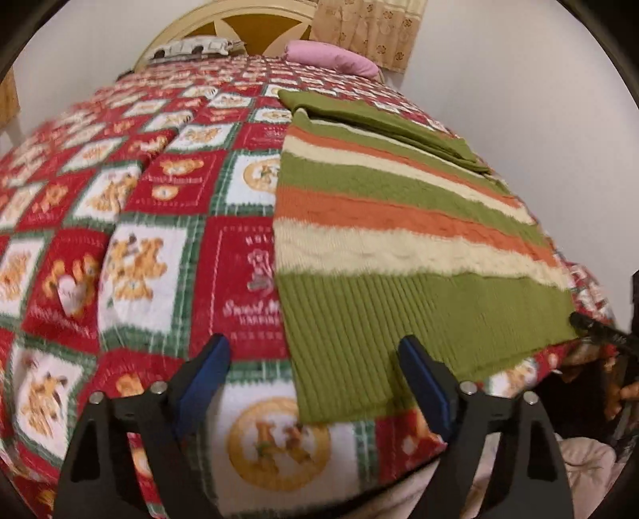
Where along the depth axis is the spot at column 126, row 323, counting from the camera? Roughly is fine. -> 4 in
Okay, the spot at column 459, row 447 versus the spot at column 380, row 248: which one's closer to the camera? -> the spot at column 459, row 447
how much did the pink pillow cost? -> there's no way to tell its price from the photo.
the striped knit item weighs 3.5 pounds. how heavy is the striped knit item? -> 3.5 pounds
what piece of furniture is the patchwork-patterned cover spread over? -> bed
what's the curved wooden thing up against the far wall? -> it's a headboard.
